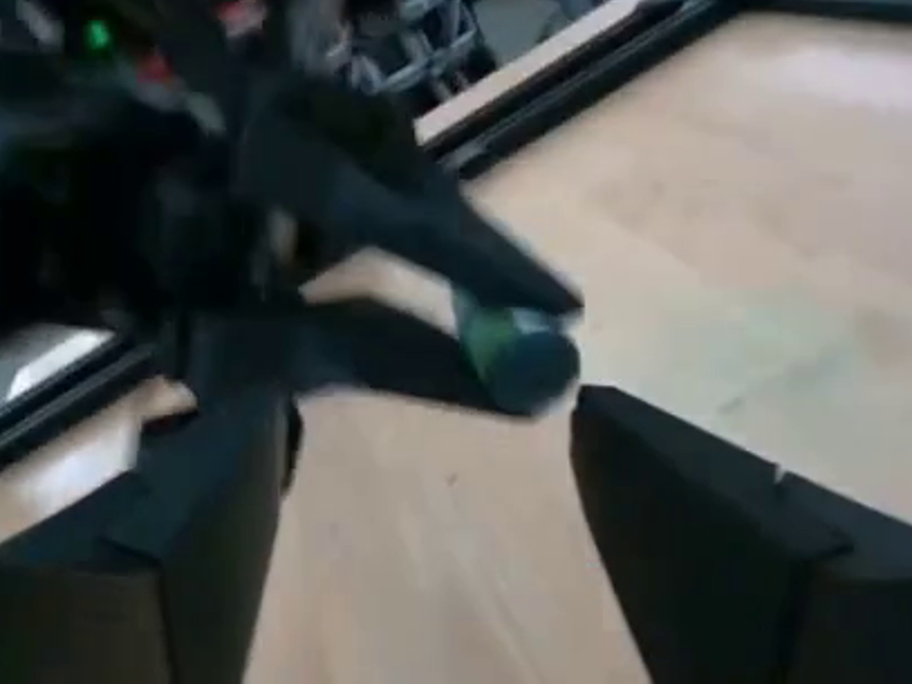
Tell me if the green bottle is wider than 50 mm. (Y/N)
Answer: N.
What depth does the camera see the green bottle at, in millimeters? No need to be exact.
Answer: 141 mm.
